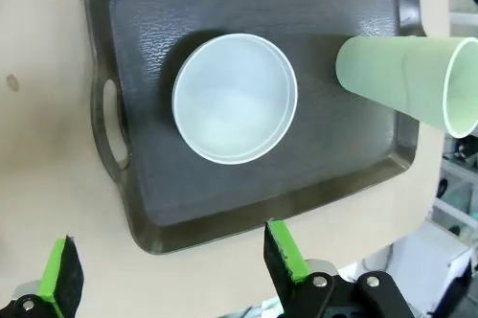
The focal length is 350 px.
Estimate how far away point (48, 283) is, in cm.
10.8
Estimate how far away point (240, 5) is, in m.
0.330
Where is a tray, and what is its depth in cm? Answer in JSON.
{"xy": [154, 7], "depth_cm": 30.7}
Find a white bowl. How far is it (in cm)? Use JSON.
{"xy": [235, 93], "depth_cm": 33.7}
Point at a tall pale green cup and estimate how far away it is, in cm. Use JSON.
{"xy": [433, 79], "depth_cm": 23.4}
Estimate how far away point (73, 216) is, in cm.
33.6
